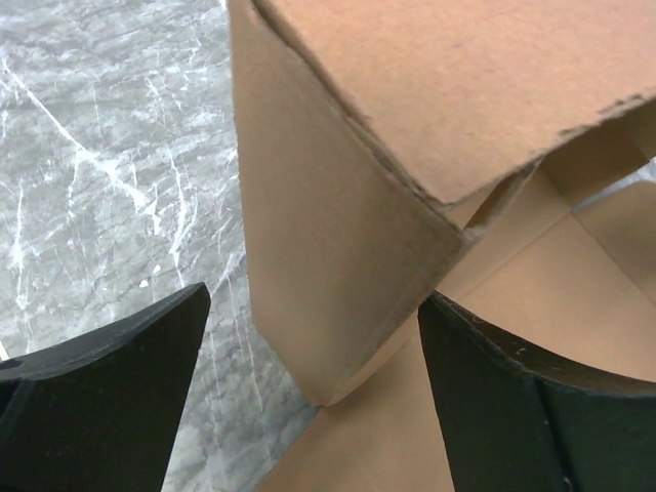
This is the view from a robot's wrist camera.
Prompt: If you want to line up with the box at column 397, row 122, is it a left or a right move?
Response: right

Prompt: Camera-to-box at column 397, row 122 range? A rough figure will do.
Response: 60 millimeters

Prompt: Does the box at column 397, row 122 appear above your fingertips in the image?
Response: yes

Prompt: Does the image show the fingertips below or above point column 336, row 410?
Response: above

